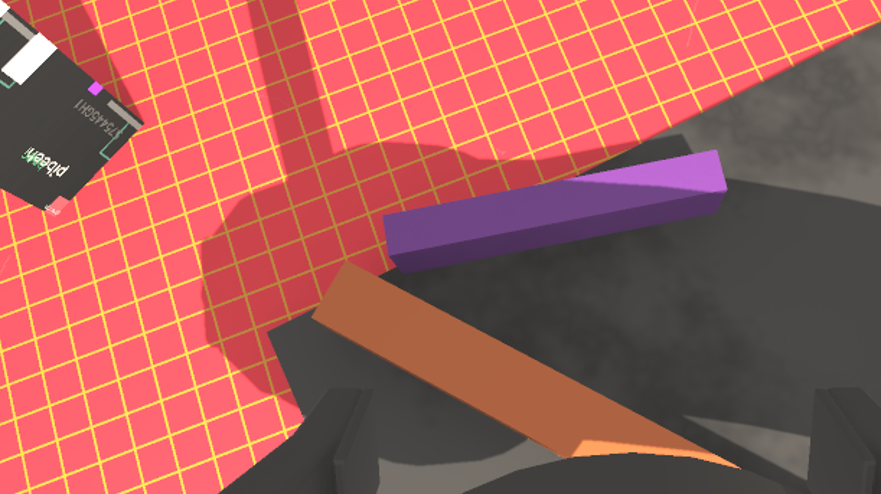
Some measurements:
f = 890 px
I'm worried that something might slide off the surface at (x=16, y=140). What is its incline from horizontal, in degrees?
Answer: 90
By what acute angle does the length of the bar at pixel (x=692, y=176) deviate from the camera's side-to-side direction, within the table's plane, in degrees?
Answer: 9
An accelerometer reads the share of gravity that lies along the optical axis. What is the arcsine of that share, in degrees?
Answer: 72
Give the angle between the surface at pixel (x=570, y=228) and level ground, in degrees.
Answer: 90
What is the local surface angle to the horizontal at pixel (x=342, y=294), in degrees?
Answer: 0
